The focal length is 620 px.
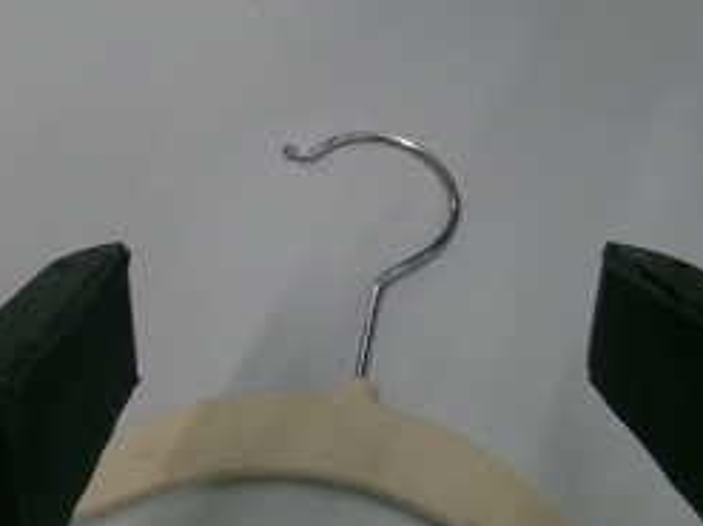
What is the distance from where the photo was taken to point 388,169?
182 millimetres

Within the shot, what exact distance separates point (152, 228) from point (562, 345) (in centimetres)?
11.0

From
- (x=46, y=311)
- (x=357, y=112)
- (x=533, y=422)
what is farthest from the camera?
(x=357, y=112)

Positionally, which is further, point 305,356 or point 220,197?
point 220,197

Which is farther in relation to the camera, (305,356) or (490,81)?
(490,81)

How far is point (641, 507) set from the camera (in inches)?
5.54

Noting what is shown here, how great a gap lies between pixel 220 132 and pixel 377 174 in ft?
0.160

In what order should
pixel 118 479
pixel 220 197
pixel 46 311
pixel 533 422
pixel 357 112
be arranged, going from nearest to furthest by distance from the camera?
1. pixel 46 311
2. pixel 118 479
3. pixel 533 422
4. pixel 220 197
5. pixel 357 112

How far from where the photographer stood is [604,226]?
0.178 metres

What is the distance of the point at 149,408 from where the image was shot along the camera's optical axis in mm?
140

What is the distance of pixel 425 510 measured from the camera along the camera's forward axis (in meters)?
0.132

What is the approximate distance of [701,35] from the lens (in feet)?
0.731

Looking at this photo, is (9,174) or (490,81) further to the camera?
(490,81)

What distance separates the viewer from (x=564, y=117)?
198 millimetres

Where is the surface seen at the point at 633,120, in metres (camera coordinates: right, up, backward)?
(0.088, 0.045, -0.199)

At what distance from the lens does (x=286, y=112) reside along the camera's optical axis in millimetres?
189

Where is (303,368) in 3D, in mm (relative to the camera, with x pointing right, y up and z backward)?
(-12, -25, -149)

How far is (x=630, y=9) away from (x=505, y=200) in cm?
10.4

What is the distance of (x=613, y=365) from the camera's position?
9.6 centimetres

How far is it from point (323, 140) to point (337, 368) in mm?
72

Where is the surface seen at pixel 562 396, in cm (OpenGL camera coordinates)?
(5.0, -3.2, -15.2)

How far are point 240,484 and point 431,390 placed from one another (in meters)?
0.049

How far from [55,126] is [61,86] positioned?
17 millimetres
